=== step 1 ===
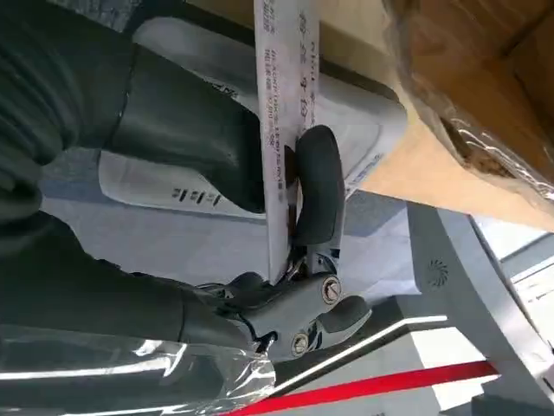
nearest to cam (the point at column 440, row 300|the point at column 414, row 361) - the point at column 440, row 300
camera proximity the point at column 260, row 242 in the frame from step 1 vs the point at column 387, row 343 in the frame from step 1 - the point at column 260, row 242 in the frame from step 1
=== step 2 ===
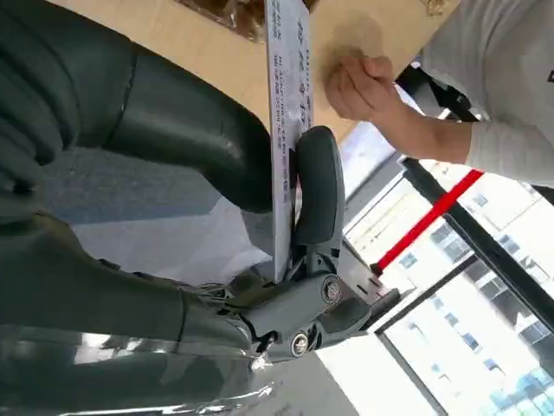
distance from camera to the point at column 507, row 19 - 2.4 ft
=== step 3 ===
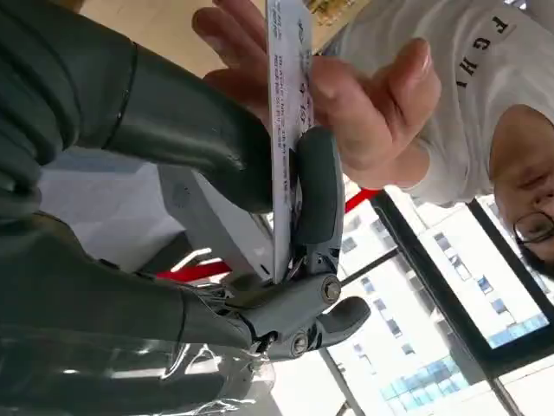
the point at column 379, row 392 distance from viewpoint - 11.4 ft
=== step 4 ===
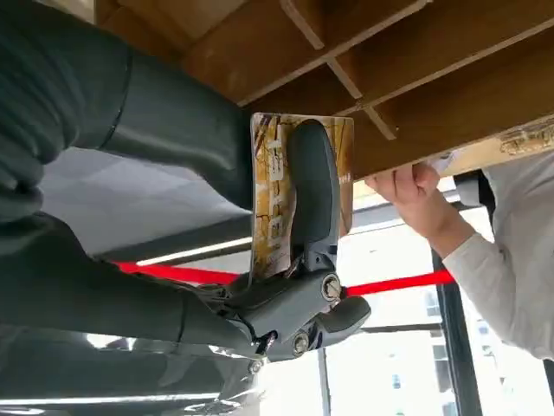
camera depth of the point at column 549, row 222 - 2.3 ft
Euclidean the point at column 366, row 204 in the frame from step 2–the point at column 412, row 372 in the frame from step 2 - 5.5 ft
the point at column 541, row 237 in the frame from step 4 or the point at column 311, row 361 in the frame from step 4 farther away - the point at column 311, row 361 in the frame from step 4
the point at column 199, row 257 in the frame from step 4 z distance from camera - 11.1 ft
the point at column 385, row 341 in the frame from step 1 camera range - 9.7 ft
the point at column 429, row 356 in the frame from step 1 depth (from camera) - 9.4 ft
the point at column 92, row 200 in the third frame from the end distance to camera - 5.1 ft
